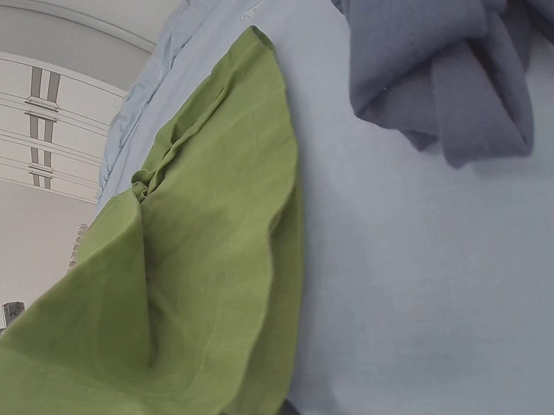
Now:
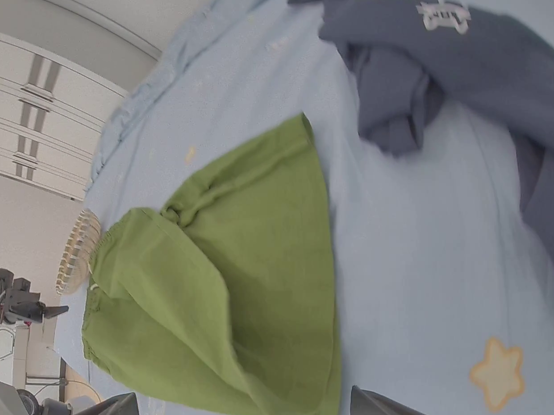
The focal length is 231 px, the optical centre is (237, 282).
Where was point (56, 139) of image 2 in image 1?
[67, 147]
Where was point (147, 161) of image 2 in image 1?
[131, 171]
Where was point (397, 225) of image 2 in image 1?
[440, 351]
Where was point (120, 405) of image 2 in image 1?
on the gripper
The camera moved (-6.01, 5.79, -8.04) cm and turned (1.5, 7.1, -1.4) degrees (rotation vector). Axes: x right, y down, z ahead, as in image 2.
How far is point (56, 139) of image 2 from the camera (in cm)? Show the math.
Same point in image 1: (67, 147)
Lens distortion: too large to triangulate
Depth ≈ 129.6 cm
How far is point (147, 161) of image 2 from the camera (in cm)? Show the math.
Same point in image 1: (131, 171)
Lens distortion: too large to triangulate
Depth ≈ 49.2 cm
